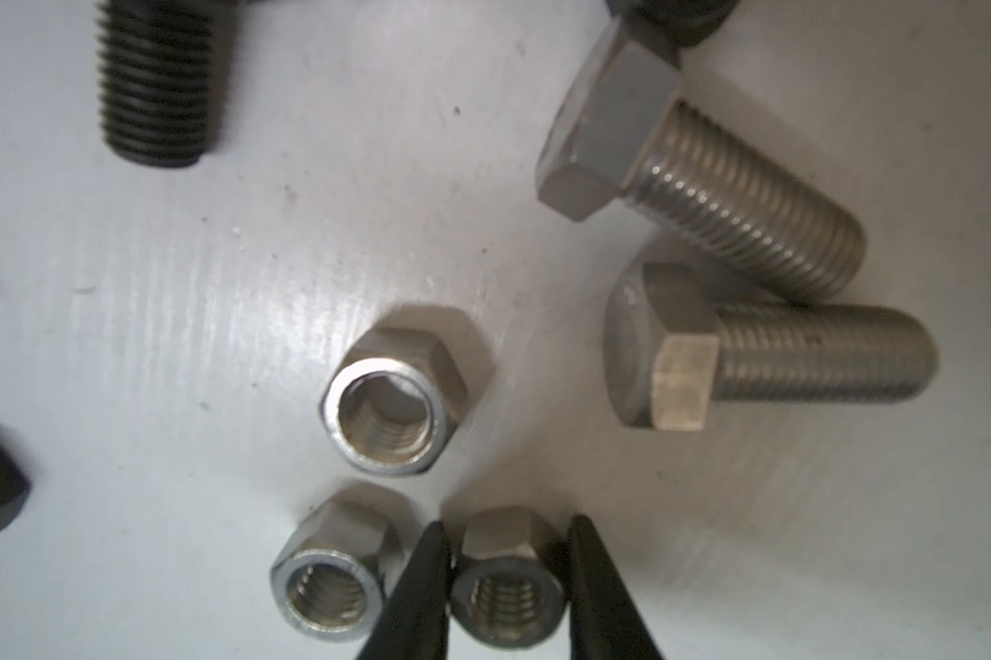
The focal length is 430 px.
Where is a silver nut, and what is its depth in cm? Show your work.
Pixel: (394, 402)
Edge pixels: (355, 467), (435, 336)
Size in pixels = √((435 − 355)² + (467 − 336)²) = 153 px
Actual size ≈ 2.8 cm
Distance from the camera = focal length × actual size ÷ size in pixels = 430 × 2.8 ÷ 153 = 7.9 cm
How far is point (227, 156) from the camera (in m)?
0.078
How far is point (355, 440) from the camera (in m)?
0.082
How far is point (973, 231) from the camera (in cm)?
7.8
